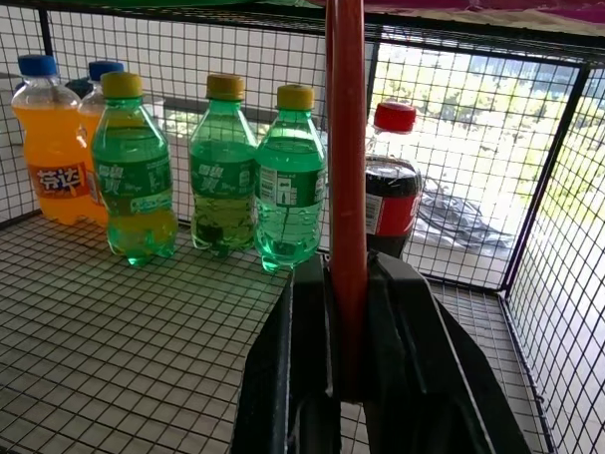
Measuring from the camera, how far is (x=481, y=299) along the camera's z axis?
1.164 ft

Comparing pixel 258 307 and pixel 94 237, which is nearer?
pixel 258 307

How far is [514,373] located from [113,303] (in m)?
0.30

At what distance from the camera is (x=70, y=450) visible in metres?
0.20

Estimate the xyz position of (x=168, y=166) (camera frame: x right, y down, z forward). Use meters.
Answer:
(-0.112, -0.051, 0.328)

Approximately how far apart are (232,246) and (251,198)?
0.05m

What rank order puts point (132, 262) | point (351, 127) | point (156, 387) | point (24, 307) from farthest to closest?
1. point (132, 262)
2. point (24, 307)
3. point (156, 387)
4. point (351, 127)

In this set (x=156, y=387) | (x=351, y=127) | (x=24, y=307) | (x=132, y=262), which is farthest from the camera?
(x=132, y=262)

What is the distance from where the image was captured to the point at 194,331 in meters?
0.28

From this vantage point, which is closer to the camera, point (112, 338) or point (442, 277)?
point (112, 338)

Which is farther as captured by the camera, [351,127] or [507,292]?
[507,292]

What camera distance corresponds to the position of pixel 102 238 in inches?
14.91

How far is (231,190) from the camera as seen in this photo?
1.078ft

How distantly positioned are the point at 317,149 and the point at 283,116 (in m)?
0.04

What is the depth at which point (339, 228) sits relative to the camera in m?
0.07

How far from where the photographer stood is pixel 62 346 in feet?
0.83

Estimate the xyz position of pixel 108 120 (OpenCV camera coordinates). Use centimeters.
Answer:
(-15.1, -8.3, 30.3)

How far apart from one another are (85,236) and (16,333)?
134 mm

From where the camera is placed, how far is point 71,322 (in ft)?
0.90

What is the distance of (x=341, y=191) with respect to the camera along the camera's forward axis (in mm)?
71

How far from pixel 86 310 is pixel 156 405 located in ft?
0.35

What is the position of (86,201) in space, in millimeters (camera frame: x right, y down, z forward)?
(-214, -26, 386)

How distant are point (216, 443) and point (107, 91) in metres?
0.26
